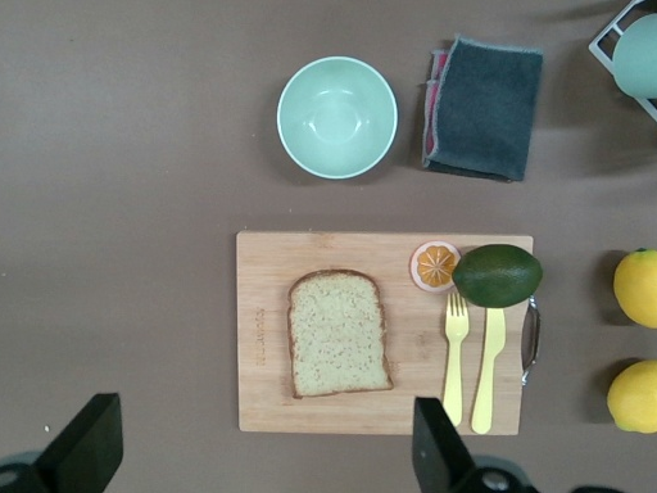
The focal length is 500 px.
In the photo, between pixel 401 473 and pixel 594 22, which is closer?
pixel 594 22

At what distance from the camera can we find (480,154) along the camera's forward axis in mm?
529

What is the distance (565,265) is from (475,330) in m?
0.128

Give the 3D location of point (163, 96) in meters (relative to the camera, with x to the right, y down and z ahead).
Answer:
(-0.184, -0.167, 0.538)

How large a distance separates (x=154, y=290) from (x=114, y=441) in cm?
45.2

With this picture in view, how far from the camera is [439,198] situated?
1.851 feet

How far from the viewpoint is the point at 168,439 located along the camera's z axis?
60.6 cm

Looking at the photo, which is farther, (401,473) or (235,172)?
(401,473)

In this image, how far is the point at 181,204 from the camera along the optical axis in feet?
1.834

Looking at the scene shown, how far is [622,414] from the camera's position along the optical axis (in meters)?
0.568

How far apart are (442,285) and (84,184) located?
0.423 metres

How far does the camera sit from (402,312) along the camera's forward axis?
572 millimetres

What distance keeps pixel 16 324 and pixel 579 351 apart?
2.197 ft

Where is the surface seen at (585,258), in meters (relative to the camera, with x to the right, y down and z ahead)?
(0.293, 0.013, 0.580)

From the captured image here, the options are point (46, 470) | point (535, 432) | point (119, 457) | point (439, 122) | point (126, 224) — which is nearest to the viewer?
point (46, 470)

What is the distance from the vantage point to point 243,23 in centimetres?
52.8

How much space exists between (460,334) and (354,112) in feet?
0.895

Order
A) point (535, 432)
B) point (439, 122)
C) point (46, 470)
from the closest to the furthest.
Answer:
point (46, 470), point (439, 122), point (535, 432)

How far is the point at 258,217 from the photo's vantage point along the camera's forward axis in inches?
22.19

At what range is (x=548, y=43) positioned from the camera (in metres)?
0.539

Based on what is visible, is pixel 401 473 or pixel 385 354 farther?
pixel 401 473

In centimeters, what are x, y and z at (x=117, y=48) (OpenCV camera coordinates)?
(-23.4, -22.0, 52.8)

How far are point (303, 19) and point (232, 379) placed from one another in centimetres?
41.9
